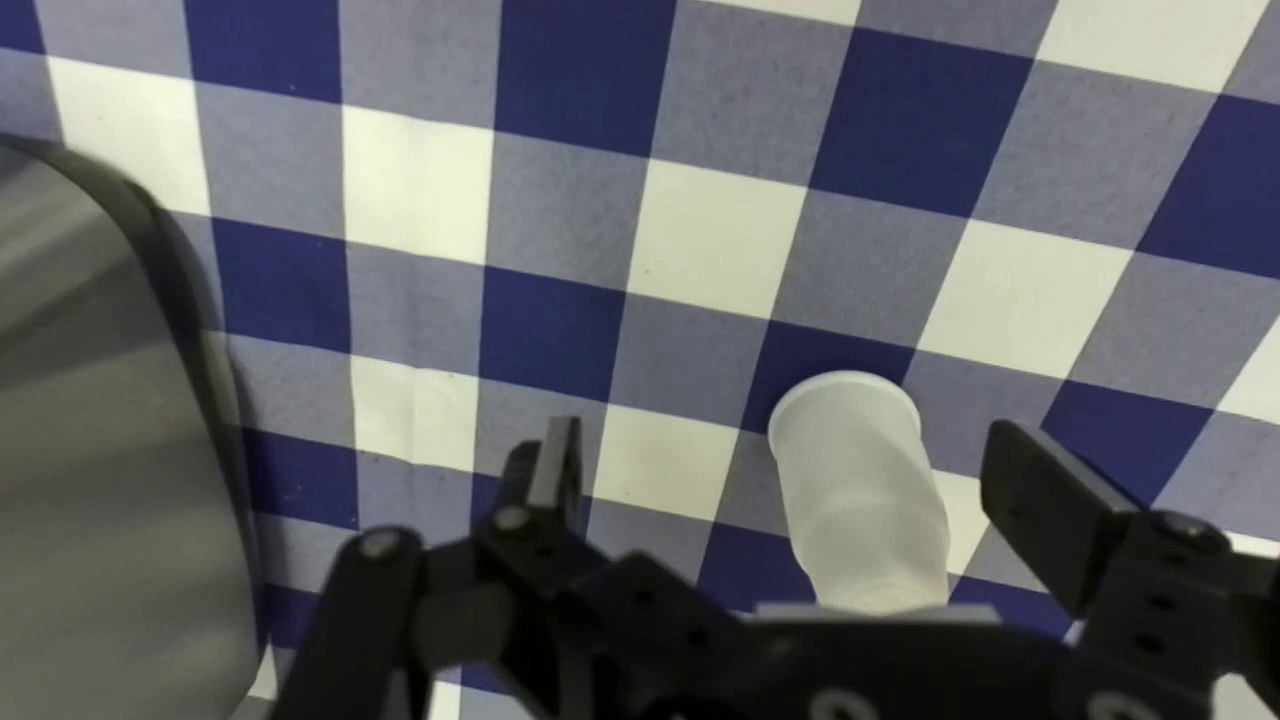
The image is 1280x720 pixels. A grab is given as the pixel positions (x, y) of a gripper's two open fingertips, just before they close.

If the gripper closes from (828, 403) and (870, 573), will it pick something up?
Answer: Yes

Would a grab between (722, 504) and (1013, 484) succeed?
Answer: Yes

